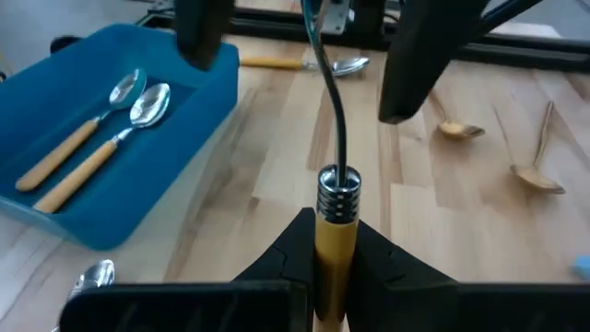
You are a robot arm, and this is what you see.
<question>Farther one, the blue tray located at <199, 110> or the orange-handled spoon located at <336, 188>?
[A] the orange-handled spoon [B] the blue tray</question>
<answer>B</answer>
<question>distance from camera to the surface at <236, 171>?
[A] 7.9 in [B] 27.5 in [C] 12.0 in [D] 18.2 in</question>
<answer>C</answer>
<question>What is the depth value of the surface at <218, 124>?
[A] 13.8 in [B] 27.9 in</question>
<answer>A</answer>
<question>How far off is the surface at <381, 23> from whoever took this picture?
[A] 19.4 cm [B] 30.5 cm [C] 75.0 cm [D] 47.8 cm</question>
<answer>D</answer>
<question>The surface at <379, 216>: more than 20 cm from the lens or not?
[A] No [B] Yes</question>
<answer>B</answer>
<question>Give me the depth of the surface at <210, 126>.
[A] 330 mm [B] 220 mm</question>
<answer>A</answer>
